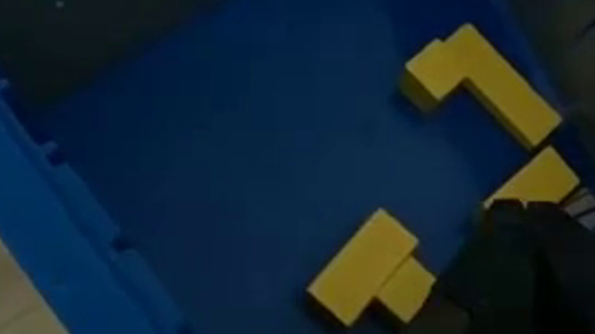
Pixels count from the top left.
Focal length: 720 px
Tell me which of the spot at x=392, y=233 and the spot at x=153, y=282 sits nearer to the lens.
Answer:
spot at x=153, y=282
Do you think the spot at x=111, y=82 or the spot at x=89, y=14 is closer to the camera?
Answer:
spot at x=89, y=14
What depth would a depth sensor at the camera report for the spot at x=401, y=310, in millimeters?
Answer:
379
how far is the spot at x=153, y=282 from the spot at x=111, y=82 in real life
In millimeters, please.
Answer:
237
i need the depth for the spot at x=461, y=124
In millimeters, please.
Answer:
431
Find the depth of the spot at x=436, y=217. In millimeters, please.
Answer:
413
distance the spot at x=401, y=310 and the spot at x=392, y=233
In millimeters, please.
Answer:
41
